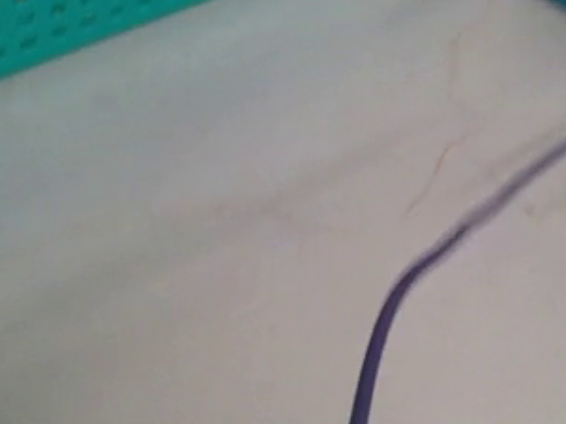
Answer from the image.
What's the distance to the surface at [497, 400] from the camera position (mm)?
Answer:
217
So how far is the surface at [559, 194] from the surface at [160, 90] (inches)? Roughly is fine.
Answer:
6
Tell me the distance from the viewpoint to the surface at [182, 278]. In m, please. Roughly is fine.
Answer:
0.22
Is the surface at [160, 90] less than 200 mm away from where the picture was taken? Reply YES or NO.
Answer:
NO
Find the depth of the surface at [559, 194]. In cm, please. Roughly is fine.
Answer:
26
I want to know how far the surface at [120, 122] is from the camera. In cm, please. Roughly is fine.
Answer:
25
